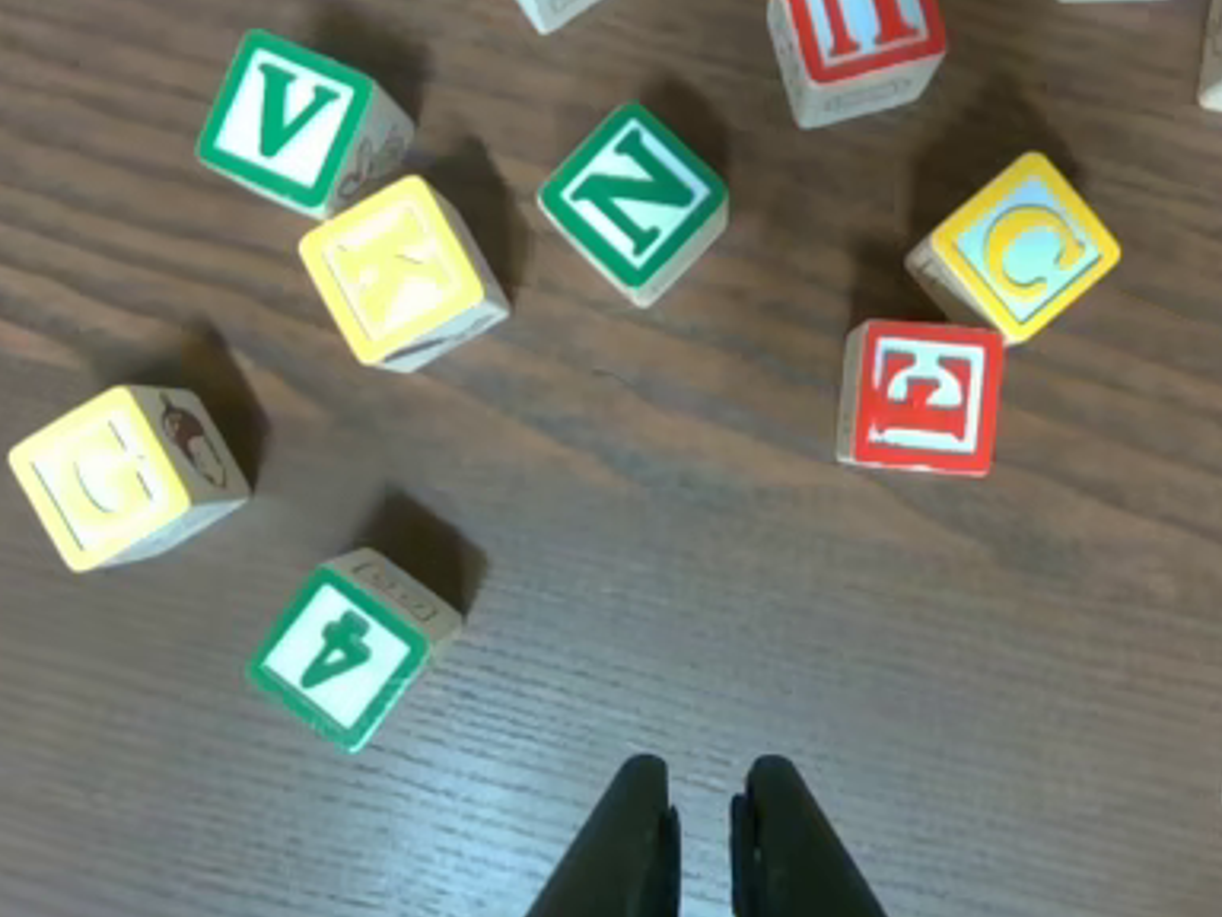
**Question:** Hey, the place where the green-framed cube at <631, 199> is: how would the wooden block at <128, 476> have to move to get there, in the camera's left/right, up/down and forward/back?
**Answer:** right by 11cm, up by 6cm and back by 0cm

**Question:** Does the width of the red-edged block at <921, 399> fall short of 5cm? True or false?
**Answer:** true

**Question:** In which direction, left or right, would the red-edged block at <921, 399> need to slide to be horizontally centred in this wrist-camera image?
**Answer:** left

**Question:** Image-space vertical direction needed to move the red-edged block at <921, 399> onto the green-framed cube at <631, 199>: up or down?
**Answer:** up

